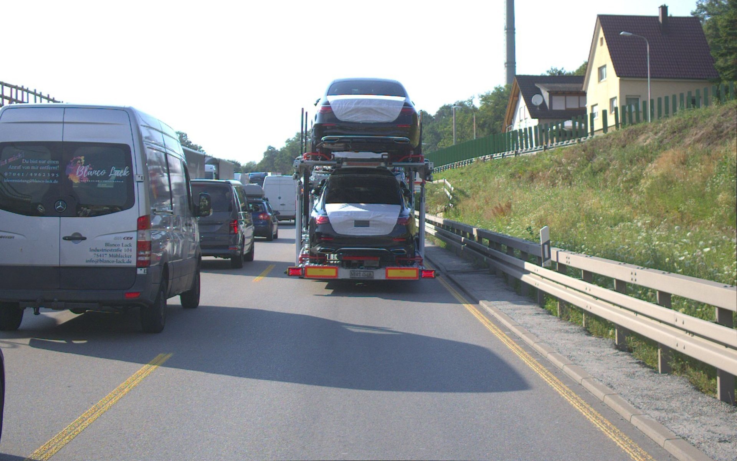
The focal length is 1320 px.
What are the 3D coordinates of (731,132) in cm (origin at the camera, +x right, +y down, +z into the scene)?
(1364, -348, 4916)

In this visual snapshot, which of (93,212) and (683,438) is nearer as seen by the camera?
(683,438)

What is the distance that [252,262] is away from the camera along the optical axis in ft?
96.1

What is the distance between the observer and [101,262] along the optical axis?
46.0 feet

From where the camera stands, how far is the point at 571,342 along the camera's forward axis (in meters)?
14.5

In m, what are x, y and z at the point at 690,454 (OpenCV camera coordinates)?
(1.99, 1.39, 8.06)

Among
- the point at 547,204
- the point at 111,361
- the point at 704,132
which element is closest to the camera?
the point at 111,361

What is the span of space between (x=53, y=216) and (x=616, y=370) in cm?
609

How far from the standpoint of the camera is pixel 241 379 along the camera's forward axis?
11.7 metres

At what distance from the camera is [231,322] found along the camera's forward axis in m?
17.3

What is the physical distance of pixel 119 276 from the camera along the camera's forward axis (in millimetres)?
14058

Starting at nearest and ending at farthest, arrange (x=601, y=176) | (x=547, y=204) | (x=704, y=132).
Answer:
1. (x=547, y=204)
2. (x=704, y=132)
3. (x=601, y=176)

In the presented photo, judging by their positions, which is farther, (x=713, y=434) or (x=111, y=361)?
(x=111, y=361)

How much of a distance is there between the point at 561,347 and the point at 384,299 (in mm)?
7747

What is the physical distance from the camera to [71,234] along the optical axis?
45.8ft

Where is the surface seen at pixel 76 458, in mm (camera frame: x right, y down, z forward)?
(-1763, 1405, 8008)

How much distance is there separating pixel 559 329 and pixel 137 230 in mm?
5313

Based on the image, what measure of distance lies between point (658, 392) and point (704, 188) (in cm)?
3338

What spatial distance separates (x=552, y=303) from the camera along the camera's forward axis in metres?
20.1

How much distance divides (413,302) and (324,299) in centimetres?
145

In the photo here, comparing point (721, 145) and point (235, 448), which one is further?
point (721, 145)

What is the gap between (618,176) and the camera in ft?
183

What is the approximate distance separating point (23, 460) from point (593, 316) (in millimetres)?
9990
